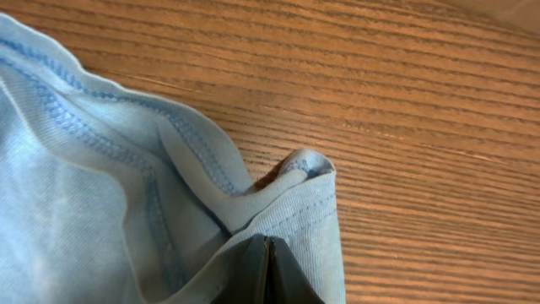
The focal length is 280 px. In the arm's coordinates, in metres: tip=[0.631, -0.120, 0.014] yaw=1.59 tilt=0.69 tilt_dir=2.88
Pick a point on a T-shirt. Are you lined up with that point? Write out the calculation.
T-shirt: at (136, 208)
Going straight down, the gripper lands at: (260, 244)
Offset right in the picture ≈ -0.048 m
Offset up in the picture ≈ 0.014 m
Picture right, in the arm's axes = (cos(yaw), sin(yaw)) = (cos(1.59), sin(1.59)) = (-0.019, 1.000)
Picture up, in the arm's axes = (-sin(yaw), cos(yaw)) = (-1.000, -0.019)
Move = offset right × picture right + offset up × picture up = -0.048 × (-0.019, 1.000) + 0.014 × (-1.000, -0.019) = (-0.013, -0.048) m
Target = tip + move = (0.631, -0.120) + (-0.013, -0.048) = (0.618, -0.168) m
Length of the move = √((-0.013)² + (-0.048)²) = 0.050 m
Lined up (within 0.02 m)? 0.050 ≥ 0.02, so no
